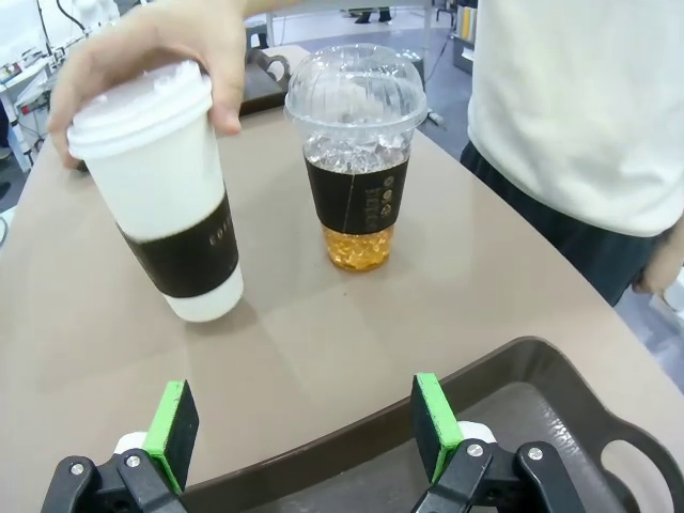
The actual distance between pixel (x=367, y=336) and pixel (x=624, y=129) is close to 32.6 cm.
The depth of pixel (x=406, y=93) is 21.0 cm.
Seen from the camera, pixel (x=387, y=244) lies at a depth of 31.1 cm.
Looking at pixel (x=15, y=150) and pixel (x=367, y=336), the camera sits closer to pixel (x=367, y=336).
As for pixel (x=624, y=129) and pixel (x=653, y=442), the farther away is pixel (x=624, y=129).
The distance from the camera to pixel (x=176, y=102) is 16.1 cm.
Measured in 3D, the distance from pixel (x=176, y=102) to pixel (x=406, y=93) is 12.8 cm.
The actual distance between pixel (x=387, y=244) and pixel (x=653, y=442) is close to 25.1 cm.
